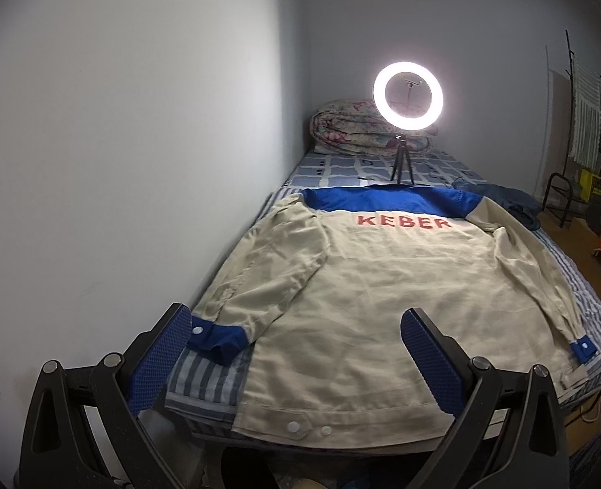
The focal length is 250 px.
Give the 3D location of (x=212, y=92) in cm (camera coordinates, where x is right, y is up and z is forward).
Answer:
(-17.4, 30.1, 40.8)

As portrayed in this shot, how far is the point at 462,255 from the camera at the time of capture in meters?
0.492

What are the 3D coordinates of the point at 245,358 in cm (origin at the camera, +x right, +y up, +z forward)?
(-7.8, -16.4, 32.7)

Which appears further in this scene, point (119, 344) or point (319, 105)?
point (319, 105)

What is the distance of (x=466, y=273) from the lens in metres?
0.438

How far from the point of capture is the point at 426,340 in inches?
3.27

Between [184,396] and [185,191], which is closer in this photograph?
[184,396]

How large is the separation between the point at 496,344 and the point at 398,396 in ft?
0.638

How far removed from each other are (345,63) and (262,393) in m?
1.855

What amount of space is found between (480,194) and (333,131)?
3.065 feet

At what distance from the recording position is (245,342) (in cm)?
33.8

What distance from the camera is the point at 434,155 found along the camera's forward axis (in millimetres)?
1443

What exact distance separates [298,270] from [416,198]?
500 millimetres

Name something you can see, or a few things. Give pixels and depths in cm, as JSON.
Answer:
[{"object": "beige jacket", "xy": [396, 305], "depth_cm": 40.1}, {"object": "small tripod", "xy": [401, 149], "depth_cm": 88.3}, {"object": "rolled quilt", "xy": [350, 132], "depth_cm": 132.8}, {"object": "bed", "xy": [375, 169], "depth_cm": 110.7}]

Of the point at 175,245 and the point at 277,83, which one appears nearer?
the point at 175,245

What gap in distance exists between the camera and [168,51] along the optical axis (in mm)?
255

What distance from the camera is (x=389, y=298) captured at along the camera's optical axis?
0.415 meters

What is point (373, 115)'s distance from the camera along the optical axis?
1.251m
